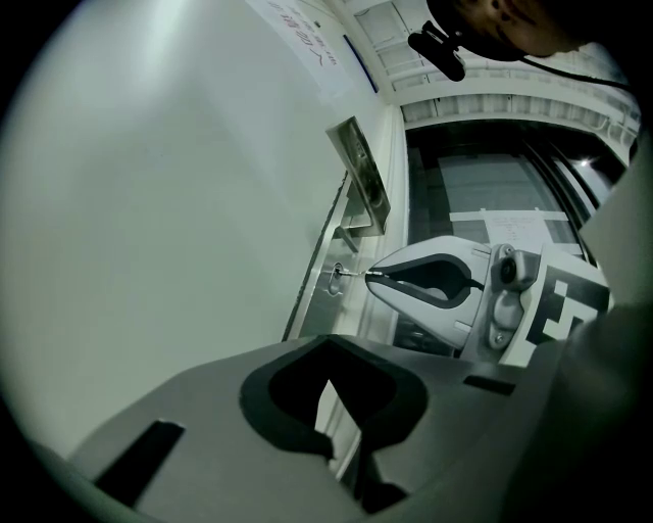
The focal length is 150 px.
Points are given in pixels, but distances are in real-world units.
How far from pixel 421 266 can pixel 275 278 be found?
0.423 feet

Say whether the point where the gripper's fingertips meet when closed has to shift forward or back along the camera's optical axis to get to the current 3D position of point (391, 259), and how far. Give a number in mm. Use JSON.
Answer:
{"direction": "forward", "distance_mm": 31}

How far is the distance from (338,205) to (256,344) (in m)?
0.176

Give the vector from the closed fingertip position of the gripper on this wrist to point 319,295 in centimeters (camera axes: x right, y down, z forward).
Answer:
(-1.4, -1.6, 4.7)

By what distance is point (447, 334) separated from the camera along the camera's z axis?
95 mm

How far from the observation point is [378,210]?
151mm

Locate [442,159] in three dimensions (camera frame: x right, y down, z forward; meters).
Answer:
(0.751, -0.647, 0.750)

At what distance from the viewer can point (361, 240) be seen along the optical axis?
227mm

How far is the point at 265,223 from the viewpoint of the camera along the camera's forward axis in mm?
118

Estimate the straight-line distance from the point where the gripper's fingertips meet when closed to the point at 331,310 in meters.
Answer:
0.061

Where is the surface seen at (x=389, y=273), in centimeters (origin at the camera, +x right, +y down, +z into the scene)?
(5.8, 1.2, 13.6)

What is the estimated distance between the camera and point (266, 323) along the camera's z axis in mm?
119

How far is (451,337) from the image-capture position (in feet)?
0.303

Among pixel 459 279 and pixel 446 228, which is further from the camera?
pixel 446 228

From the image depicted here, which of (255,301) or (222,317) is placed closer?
(222,317)

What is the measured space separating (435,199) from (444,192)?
77 mm

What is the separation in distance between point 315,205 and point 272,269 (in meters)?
0.086

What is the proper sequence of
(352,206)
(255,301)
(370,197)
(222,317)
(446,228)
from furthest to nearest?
(446,228) > (352,206) > (370,197) > (255,301) > (222,317)

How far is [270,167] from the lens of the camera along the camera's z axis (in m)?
0.117

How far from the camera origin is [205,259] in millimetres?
82

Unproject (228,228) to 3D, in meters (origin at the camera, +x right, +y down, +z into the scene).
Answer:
(-0.067, -0.021, 0.093)

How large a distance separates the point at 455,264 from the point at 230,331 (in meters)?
0.186

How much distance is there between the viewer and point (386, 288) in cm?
13.0

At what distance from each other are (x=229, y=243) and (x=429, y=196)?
892mm

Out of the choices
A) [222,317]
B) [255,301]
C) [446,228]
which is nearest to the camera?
[222,317]

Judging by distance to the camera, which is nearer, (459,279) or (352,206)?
(459,279)

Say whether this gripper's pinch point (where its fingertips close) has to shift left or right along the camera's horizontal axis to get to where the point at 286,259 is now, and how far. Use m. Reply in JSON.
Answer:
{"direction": "left", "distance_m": 0.044}
